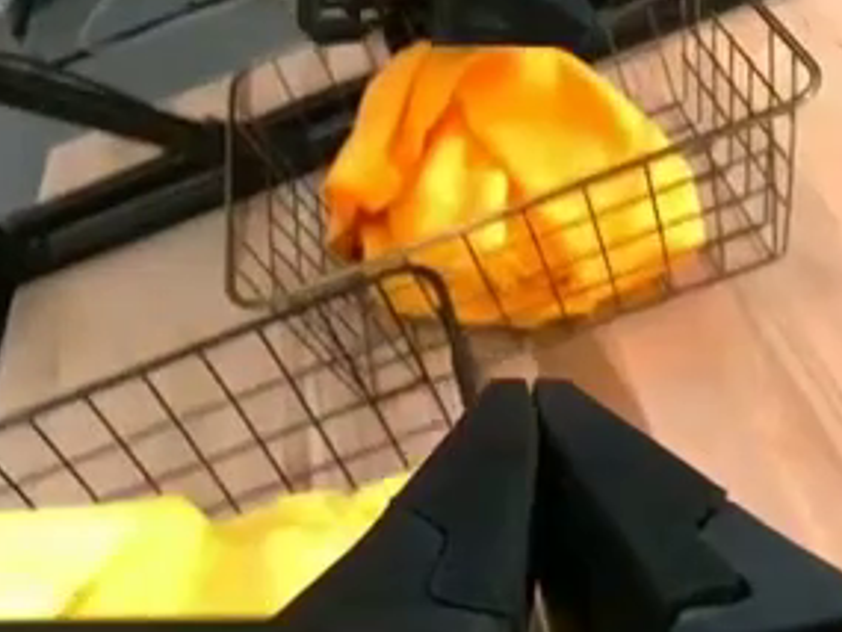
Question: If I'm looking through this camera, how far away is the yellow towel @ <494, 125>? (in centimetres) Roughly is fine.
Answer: 52

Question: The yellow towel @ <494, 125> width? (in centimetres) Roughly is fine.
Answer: 19

